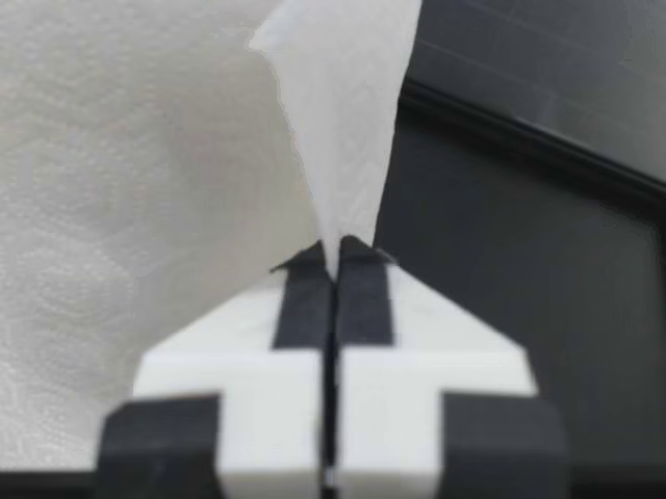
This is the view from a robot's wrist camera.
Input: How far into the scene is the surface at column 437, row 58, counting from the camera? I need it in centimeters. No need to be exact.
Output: around 63 centimeters
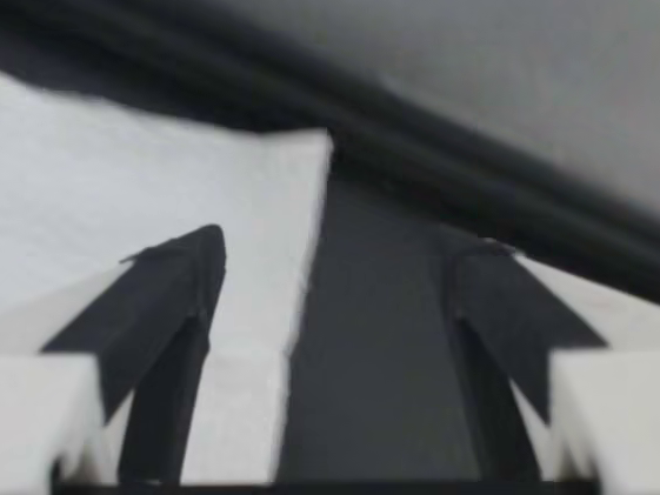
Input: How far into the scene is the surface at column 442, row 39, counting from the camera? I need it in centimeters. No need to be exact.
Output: around 29 centimeters
